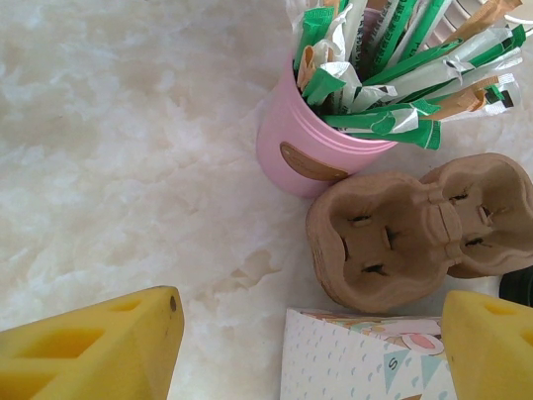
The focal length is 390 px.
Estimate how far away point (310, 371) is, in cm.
23.3
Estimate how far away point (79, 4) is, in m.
0.391
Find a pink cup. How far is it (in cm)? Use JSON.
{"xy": [297, 152], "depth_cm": 29.8}
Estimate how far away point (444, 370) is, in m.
0.119
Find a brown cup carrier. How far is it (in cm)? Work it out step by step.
Location: (425, 227)
Edges: (408, 174), (442, 281)
Size in the image = √((442 - 408)² + (281 - 174)²) = 112 px
Actual size ≈ 9.0 cm
Depth = focal length · actual size / size in the image = 390 · 9.0 / 112 = 31.3 cm
